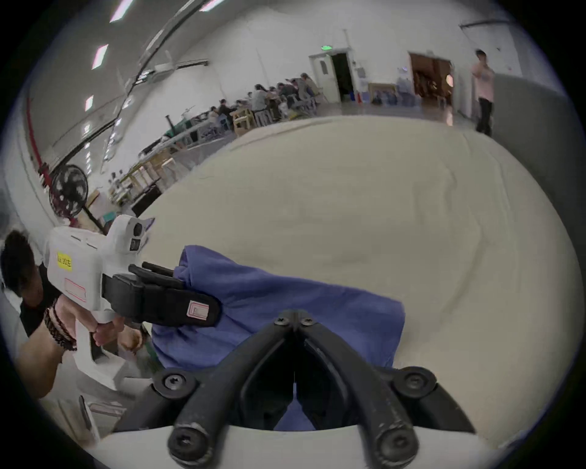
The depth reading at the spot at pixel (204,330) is 0.20 metres.
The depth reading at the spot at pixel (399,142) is 0.53 metres.
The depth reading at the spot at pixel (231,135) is 4.87 metres.
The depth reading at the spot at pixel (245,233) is 0.37 metres.
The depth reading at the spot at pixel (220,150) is 1.05 metres.
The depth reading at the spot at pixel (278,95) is 3.64 metres.
